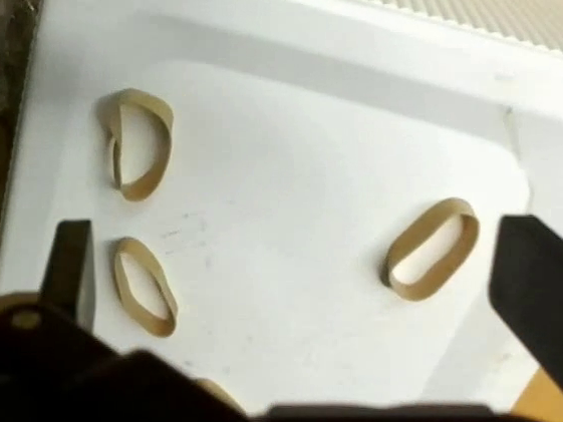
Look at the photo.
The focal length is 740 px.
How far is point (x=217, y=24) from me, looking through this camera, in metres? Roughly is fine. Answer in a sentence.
The estimated depth of point (x=217, y=24) from the camera is 0.29 metres.
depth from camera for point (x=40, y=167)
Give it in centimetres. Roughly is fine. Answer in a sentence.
Point (x=40, y=167) lies at roughly 33 centimetres from the camera.
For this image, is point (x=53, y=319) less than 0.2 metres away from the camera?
yes
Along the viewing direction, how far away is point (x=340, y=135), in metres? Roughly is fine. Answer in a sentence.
From where the picture was taken, point (x=340, y=135) is about 0.32 metres away.
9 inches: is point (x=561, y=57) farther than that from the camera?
yes
